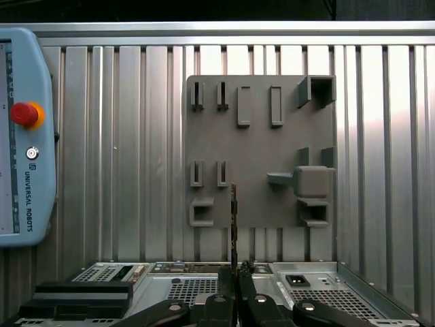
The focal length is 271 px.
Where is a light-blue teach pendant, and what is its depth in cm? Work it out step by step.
Location: (20, 136)
Endpoints: (28, 29), (28, 245)
Size in the image = 245 − 29 = 216 px
Real size ≈ 28.9 cm
Distance = focal length × real size / size in the image = 271 × 28.9 / 216 = 36.3 cm
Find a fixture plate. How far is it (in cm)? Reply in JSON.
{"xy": [258, 146], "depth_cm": 38.3}
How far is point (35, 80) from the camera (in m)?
0.355
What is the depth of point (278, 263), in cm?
37.7
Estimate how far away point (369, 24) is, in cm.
39.3
